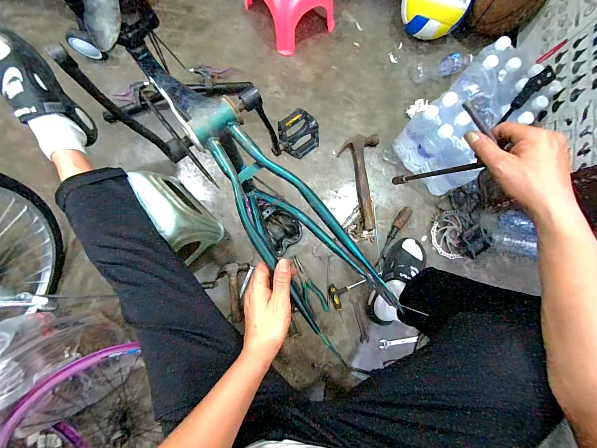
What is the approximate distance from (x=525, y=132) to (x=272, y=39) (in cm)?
94.0

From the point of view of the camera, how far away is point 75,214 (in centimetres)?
59.3

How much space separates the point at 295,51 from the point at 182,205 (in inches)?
27.04

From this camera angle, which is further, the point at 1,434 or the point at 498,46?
the point at 498,46

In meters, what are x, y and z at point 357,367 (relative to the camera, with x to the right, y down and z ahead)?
(0.178, 0.434, 0.796)

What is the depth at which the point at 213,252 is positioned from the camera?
838 millimetres

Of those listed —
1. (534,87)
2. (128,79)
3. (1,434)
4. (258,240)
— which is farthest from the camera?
(128,79)

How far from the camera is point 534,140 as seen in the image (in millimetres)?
312

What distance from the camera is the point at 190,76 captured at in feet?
2.951

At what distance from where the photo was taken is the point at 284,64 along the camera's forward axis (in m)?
0.951

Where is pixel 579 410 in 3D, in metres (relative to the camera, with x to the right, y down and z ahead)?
(0.292, 0.194, 0.273)

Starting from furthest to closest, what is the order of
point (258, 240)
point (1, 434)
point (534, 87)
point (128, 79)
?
point (128, 79) > point (534, 87) > point (1, 434) > point (258, 240)

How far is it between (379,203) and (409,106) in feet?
1.183

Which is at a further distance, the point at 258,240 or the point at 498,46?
the point at 498,46

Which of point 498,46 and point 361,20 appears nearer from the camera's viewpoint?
point 498,46

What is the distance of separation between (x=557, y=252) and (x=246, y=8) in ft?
3.835

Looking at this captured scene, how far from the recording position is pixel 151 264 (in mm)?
552

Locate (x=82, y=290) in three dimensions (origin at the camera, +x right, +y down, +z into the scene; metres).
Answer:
(-0.691, 0.213, 0.842)

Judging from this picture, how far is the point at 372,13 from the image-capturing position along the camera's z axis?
0.970 m

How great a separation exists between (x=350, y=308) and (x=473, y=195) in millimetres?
539

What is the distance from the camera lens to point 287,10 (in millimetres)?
822

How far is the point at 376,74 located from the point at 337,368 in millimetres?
997

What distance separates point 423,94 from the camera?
916mm
